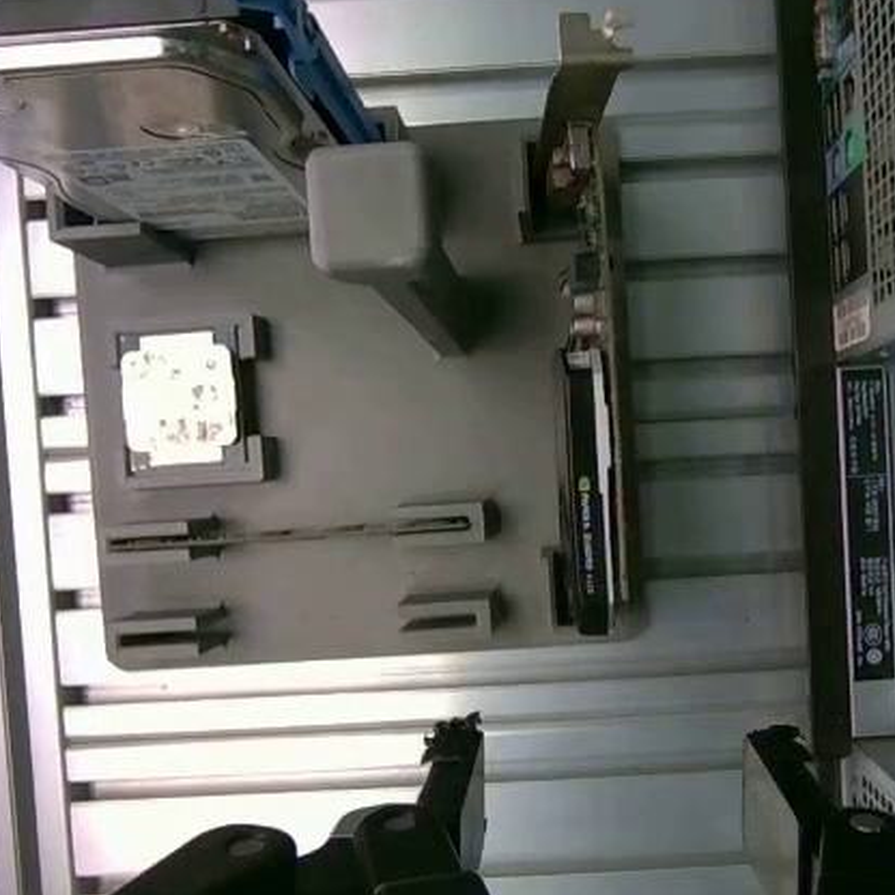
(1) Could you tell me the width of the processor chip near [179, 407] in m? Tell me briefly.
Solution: The processor chip near [179, 407] is roughly 0.044 m across.
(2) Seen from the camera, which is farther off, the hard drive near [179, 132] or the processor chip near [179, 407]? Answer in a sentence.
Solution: Of the hard drive near [179, 132] and the processor chip near [179, 407], the one with the larger depth is the processor chip.
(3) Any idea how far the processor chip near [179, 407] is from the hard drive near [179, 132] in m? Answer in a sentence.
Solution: The segment joining the processor chip near [179, 407] and the hard drive near [179, 132] has a length of 0.122 m.
